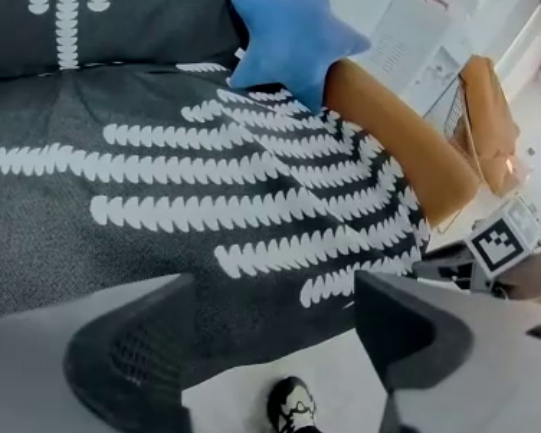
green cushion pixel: Not visible.
single blue star cushion pixel: 289,36
